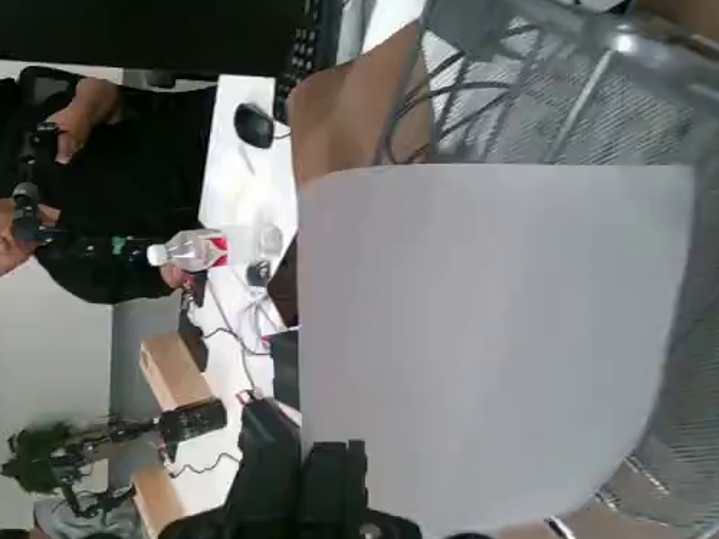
(1) So how far is the surface at (181, 177) from the surface at (7, 282)? In m, please. A rough figure will do. Leave out the unit.
Solution: 3.0
(2) Not the pixel distance, the real one: how far is the surface at (174, 189) from the surface at (118, 380)? In m, please. A rough figure will do. Leave out the unit.
Solution: 3.7
(3) Estimate depth: the surface at (74, 25). In m, please. A rough figure will do. Leave out the unit.
Solution: 0.5
(4) Which one is deeper in the image, the surface at (174, 189) or the surface at (69, 436)?
Solution: surface at (69, 436)
(5) From where this photo was taken, how far away is the surface at (89, 147)? In m, please. A rough figure will do. Leave out the unit.
Solution: 1.5
(6) Which is the far one, the surface at (181, 177) or the surface at (118, 380)?
Solution: surface at (118, 380)
(7) What's the z-distance of the surface at (7, 282) from the camera? In m, please. A rough figure will do. Leave out the unit.
Solution: 3.8
